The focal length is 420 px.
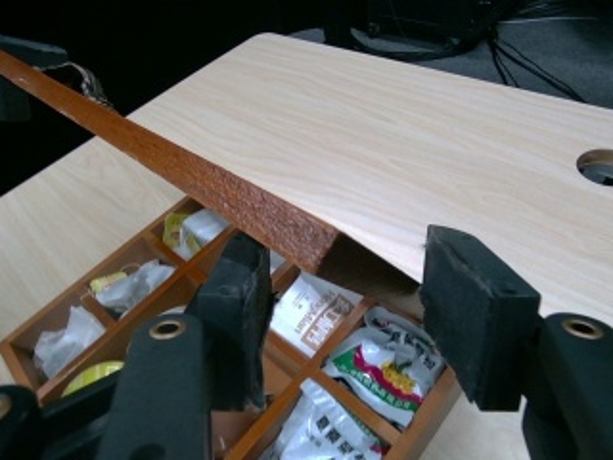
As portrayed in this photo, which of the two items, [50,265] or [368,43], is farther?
[368,43]

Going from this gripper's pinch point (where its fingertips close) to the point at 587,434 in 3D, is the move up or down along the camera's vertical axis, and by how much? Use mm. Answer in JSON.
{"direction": "down", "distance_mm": 19}

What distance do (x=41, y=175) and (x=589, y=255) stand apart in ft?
1.968

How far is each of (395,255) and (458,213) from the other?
6.9 centimetres

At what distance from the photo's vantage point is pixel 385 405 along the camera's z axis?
220mm

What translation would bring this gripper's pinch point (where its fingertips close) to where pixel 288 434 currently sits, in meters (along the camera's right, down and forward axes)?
(-0.020, 0.106, 0.117)

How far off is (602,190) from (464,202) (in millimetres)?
110

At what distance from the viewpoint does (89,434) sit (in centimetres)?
6.2

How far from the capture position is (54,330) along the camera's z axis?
0.316 metres

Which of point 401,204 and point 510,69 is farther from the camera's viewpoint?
point 510,69

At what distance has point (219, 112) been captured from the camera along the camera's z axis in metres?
0.543

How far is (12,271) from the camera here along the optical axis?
422 mm

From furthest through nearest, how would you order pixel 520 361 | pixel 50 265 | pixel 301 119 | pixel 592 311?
pixel 301 119 > pixel 50 265 > pixel 592 311 > pixel 520 361

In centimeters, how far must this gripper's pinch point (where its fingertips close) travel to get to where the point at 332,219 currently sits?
26.8

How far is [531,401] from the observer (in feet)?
0.232

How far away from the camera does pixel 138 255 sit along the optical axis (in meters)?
0.346

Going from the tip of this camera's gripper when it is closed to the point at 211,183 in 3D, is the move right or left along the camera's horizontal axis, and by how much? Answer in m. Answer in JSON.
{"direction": "left", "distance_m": 0.030}

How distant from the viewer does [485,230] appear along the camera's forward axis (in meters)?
0.339

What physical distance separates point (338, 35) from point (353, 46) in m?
0.091

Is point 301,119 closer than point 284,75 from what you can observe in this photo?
Yes

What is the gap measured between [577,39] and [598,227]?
1.626 meters

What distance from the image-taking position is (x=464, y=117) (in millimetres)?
438

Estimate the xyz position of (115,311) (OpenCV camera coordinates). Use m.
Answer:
(-0.138, 0.059, 0.303)

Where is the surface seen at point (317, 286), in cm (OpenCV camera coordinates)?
(0.7, 3.9, 28.5)

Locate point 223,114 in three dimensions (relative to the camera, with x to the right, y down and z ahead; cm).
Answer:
(-10.7, -15.0, 53.9)

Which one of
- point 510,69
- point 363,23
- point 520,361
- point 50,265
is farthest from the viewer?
point 363,23

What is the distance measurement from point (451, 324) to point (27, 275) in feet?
1.476
